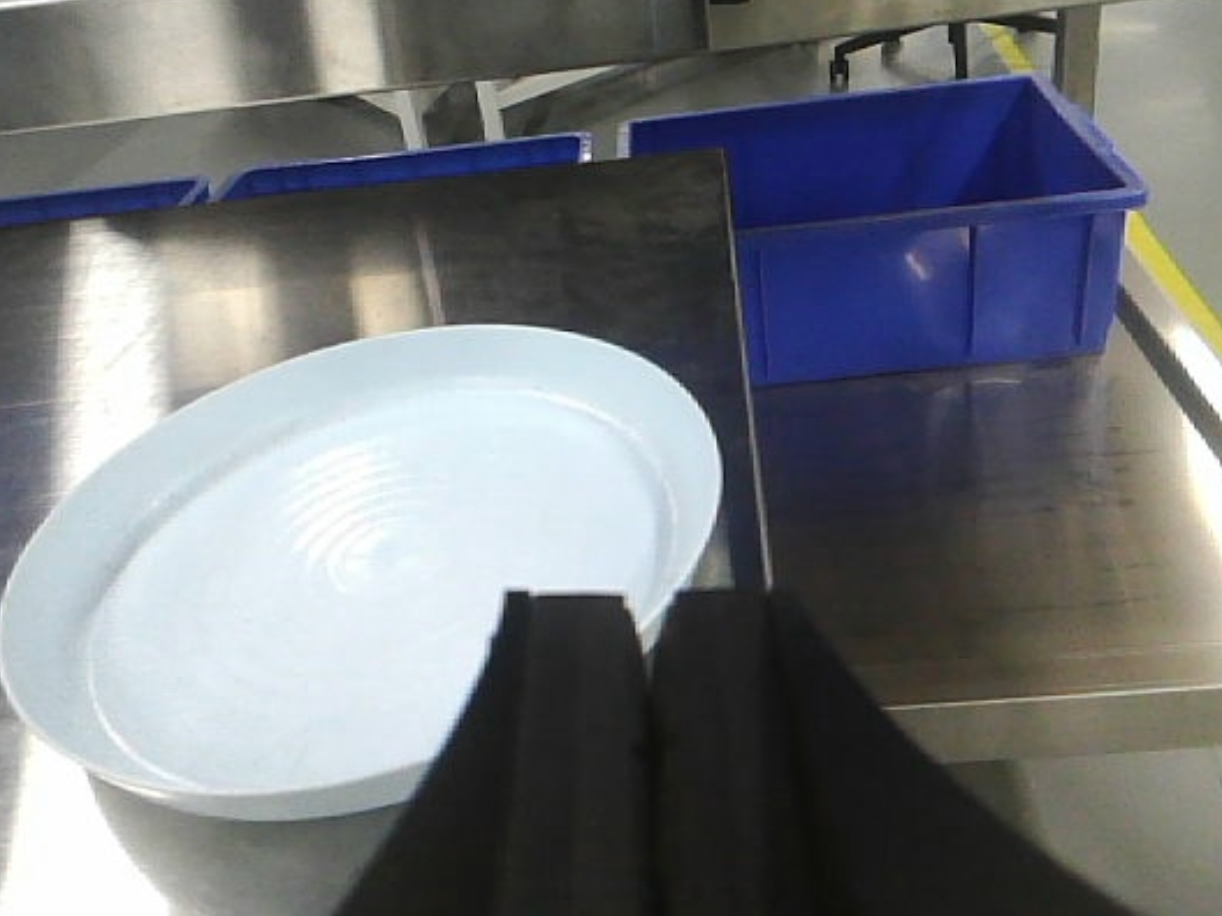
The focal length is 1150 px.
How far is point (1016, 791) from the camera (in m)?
1.140
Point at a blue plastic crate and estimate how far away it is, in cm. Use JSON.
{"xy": [928, 226], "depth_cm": 104.3}
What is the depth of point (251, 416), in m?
0.368
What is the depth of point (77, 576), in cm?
31.5
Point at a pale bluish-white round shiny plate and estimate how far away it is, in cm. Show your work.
Location: (249, 620)
Edges: (68, 755), (647, 365)
Size in the image = √((647 − 68)² + (755 − 365)²) = 698 px
True size ≈ 17.9 cm
Distance from the camera = focal length × true size / size in the image = 1150 × 17.9 / 698 = 29.5 cm
